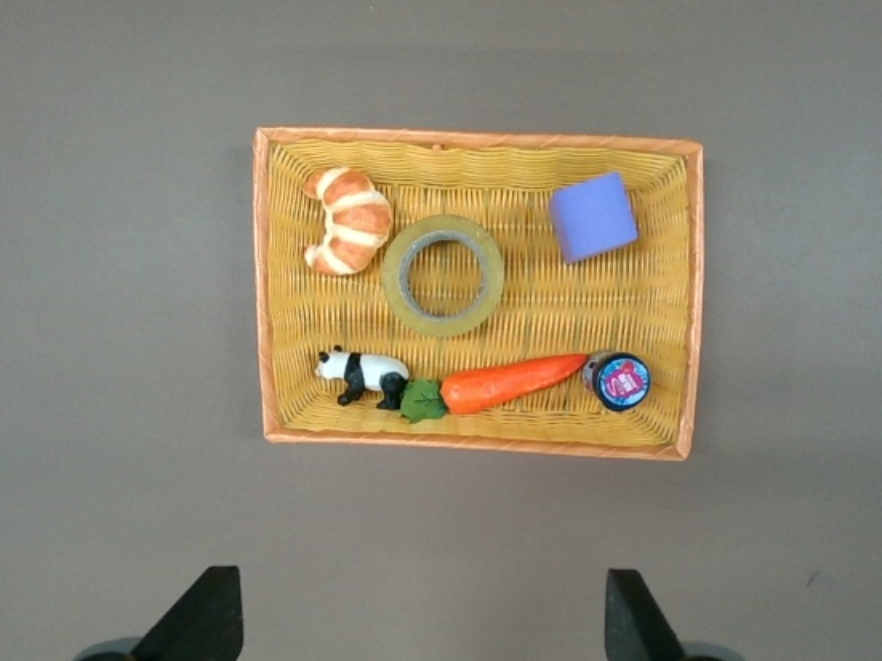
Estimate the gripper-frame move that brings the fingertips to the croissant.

Left: 8 centimetres; up: 17 centimetres; forward: 40 centimetres

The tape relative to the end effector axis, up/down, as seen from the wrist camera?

Up: 16 centimetres

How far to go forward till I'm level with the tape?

42 centimetres

